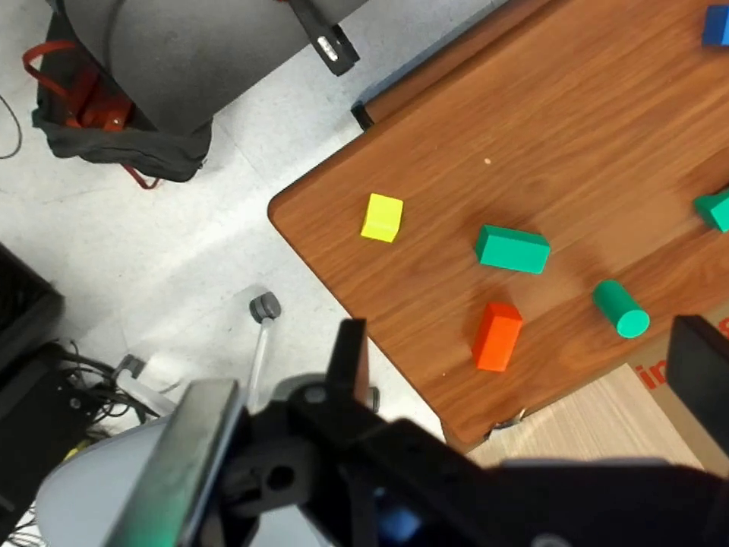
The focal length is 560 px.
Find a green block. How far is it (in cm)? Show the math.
Position in the image: (509, 249)
Edge pixels: (477, 243), (547, 256)
Span in the image = sqrt((547 - 477)^2 + (256 - 243)^2) = 71 px
True span ≈ 6.6 cm
Distance from the camera = focal length * true span / span in the image = 560 * 6.6 / 71 = 52.1 cm
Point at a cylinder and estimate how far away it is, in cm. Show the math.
Position in the image: (614, 301)
Edge pixels: (598, 285), (641, 333)
Span in the image = sqrt((641 - 598)^2 + (333 - 285)^2) = 64 px
True span ≈ 6.5 cm
Distance from the camera = focal length * true span / span in the image = 560 * 6.5 / 64 = 56.9 cm
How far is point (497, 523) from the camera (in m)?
0.07
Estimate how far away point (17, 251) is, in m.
1.26
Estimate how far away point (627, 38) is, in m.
0.47
